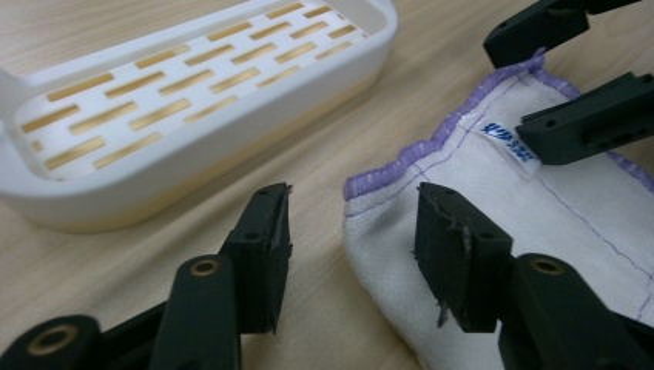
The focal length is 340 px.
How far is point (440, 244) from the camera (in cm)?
7.8
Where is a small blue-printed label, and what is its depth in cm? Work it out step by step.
Position in the image: (494, 131)
Endpoints: (486, 123), (537, 168)
Apparent size = √((537 − 486)² + (168 − 123)²) = 68 px
Actual size ≈ 2.5 cm
Distance from the camera = focal length × actual size / apparent size = 340 × 2.5 / 68 = 12.5 cm
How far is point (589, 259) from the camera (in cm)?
10.1
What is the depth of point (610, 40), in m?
0.220
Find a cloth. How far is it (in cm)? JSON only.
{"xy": [573, 210], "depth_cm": 11.6}
